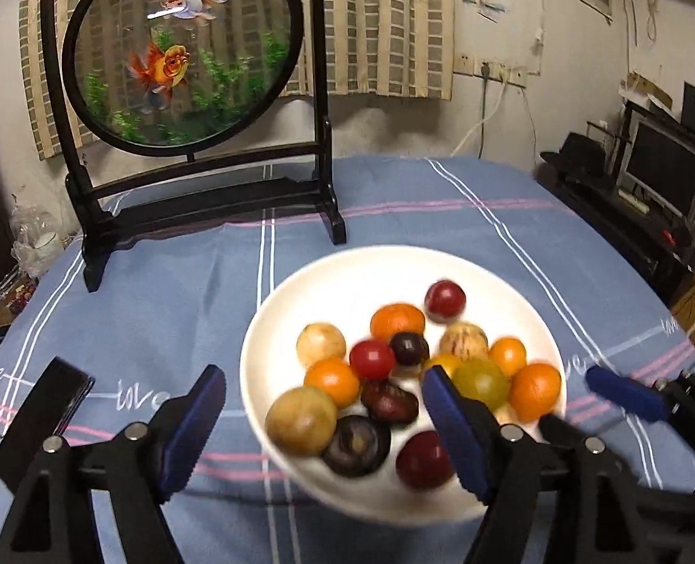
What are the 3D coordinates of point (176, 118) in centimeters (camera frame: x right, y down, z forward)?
(-20.0, -19.8, 30.2)

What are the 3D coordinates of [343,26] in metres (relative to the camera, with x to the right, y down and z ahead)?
(0.005, -0.719, 0.676)

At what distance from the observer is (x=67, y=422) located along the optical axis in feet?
0.576

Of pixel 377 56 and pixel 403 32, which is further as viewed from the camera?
pixel 377 56

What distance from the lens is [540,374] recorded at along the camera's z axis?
18.2 cm

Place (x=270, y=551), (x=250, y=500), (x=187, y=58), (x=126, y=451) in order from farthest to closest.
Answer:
(x=187, y=58), (x=250, y=500), (x=270, y=551), (x=126, y=451)

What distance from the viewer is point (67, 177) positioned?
26.9 centimetres

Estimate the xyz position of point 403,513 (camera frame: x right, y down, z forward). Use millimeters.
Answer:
(34, 127, 139)

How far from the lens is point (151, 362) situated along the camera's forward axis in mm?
236

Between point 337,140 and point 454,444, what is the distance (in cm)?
105.7

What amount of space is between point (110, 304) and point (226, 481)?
254 mm

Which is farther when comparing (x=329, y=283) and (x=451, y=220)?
(x=451, y=220)

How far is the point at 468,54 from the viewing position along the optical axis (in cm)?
84.1

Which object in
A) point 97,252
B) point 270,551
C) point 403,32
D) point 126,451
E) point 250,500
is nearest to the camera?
point 126,451

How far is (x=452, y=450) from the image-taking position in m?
0.087

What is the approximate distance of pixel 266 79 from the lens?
12.07 inches

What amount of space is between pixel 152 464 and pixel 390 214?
1.326ft

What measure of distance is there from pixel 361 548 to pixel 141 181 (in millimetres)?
444

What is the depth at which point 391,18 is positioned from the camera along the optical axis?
0.628 meters

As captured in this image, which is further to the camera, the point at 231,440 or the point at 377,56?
the point at 377,56

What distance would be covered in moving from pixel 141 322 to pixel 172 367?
7.6 centimetres

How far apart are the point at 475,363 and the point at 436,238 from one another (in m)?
0.231

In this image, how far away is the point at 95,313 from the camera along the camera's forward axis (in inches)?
11.01
